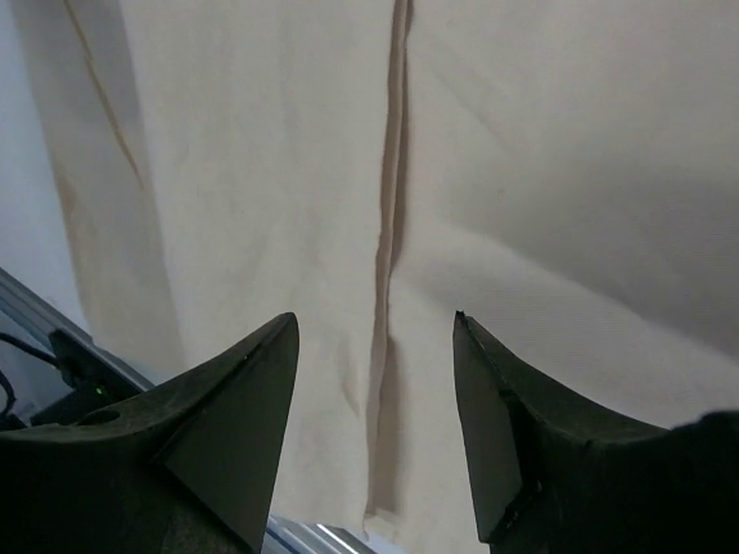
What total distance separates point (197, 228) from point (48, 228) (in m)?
0.207

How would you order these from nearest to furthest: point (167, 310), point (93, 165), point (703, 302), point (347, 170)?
point (703, 302)
point (347, 170)
point (93, 165)
point (167, 310)

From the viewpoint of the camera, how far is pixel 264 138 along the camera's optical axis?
212 mm

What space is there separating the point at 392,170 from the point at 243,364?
10.0 centimetres

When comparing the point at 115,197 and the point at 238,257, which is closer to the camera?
the point at 238,257

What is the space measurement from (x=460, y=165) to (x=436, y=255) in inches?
1.47

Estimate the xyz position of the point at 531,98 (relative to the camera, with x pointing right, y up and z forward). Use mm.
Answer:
(46, 51, 140)

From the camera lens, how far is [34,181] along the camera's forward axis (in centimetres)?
37.8

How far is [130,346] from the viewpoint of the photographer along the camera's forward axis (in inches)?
16.42

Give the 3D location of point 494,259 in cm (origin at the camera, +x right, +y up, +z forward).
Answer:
(4.3, 0.6, 17.3)

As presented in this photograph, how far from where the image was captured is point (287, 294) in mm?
253

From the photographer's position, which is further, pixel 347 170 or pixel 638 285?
pixel 347 170

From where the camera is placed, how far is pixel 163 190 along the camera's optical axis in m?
0.277

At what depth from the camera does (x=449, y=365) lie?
0.210 m

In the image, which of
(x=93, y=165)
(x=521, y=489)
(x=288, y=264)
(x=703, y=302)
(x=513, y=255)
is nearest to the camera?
(x=521, y=489)

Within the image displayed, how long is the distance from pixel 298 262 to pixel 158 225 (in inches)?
4.39

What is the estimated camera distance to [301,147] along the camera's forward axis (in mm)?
201

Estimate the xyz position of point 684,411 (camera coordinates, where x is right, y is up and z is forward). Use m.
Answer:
(0.101, -0.043, 0.157)

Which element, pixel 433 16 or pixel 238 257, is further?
pixel 238 257

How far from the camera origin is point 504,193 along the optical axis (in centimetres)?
15.9

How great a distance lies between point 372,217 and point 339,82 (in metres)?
0.051

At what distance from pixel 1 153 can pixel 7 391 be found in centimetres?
47.8

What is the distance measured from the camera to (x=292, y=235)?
0.230 metres
